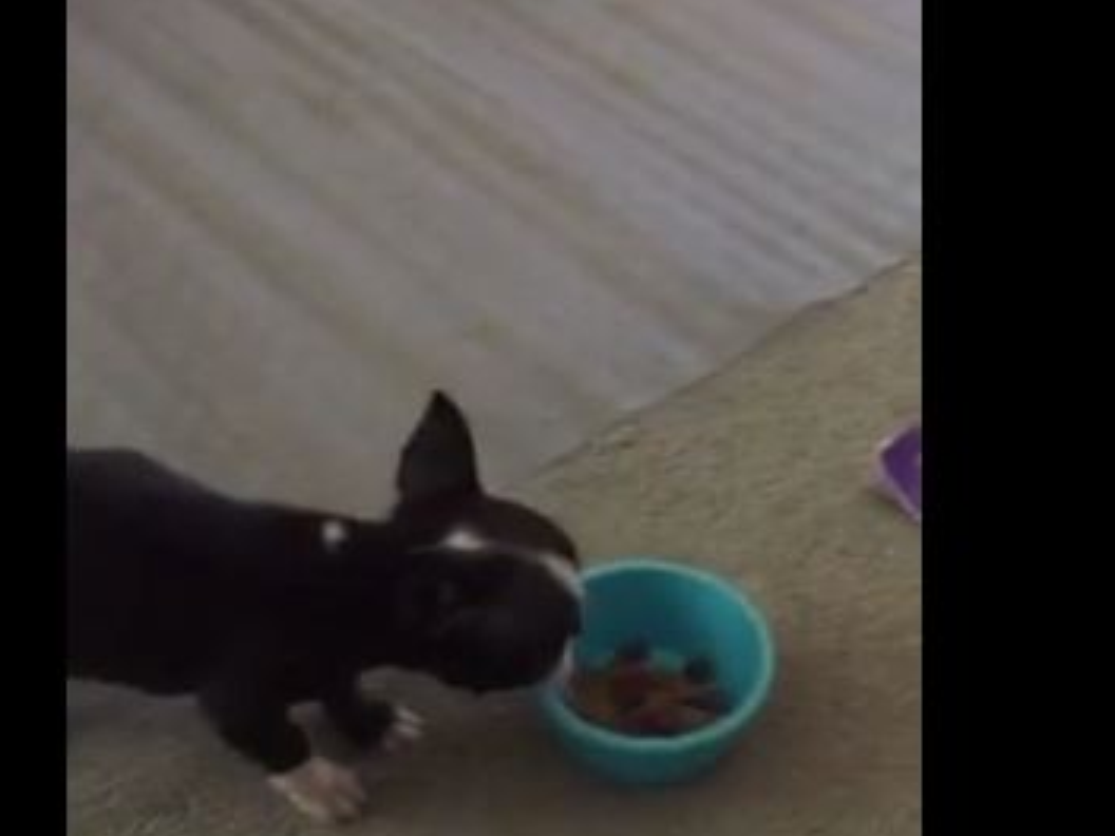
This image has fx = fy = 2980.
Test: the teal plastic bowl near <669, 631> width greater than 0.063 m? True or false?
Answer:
True.
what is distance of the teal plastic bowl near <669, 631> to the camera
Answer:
The teal plastic bowl near <669, 631> sits about 1.9 m away.
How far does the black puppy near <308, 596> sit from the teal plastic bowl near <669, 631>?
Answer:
My estimate is 0.3 m.
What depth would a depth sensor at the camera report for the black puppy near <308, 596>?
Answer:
That's 1.7 m.
